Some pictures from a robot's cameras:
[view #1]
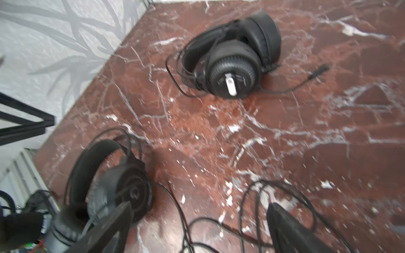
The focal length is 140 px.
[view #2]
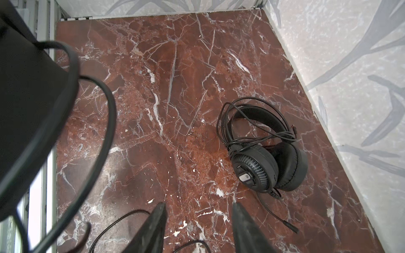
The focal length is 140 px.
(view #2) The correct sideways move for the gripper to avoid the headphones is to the left.
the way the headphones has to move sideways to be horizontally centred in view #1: right.
